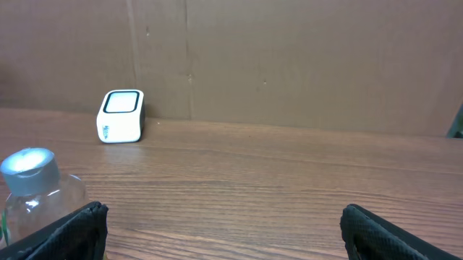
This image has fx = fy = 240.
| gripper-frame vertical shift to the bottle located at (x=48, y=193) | 4.9cm down |
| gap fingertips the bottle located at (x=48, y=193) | 16.3cm |
